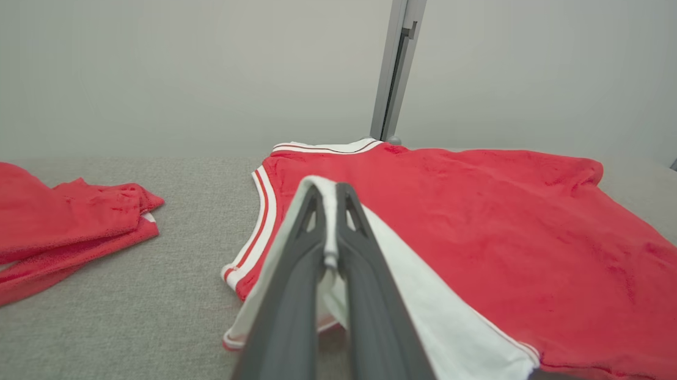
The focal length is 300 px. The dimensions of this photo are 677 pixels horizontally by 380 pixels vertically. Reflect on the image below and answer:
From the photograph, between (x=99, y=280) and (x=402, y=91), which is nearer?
(x=99, y=280)

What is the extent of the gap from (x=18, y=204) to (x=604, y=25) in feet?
3.353

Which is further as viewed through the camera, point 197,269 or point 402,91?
point 402,91

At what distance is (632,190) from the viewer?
15.38 inches

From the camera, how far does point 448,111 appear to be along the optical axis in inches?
28.15

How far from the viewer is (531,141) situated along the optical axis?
80.1 cm

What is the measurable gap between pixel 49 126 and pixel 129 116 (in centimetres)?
17.1

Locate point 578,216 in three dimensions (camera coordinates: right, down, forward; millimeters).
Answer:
(245, 27, 299)

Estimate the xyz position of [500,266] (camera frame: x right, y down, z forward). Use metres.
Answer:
(0.133, 0.063, 0.245)

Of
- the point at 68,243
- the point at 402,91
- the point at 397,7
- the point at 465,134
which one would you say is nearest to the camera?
the point at 68,243

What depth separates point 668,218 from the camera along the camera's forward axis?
0.341 metres

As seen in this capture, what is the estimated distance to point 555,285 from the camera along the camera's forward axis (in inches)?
9.32

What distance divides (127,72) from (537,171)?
0.718 m

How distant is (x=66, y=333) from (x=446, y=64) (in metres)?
0.716

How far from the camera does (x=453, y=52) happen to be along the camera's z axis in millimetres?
627

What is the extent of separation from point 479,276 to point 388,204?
106 mm

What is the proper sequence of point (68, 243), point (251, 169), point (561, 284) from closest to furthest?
point (68, 243) < point (561, 284) < point (251, 169)

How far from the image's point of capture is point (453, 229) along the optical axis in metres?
0.277

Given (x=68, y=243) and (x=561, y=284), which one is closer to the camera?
(x=68, y=243)

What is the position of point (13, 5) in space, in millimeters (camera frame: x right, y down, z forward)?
(-561, -318, 460)

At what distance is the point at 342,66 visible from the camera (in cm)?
61.2

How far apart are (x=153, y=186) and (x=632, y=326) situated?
43.0cm

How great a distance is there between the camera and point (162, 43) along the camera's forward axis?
53.5cm
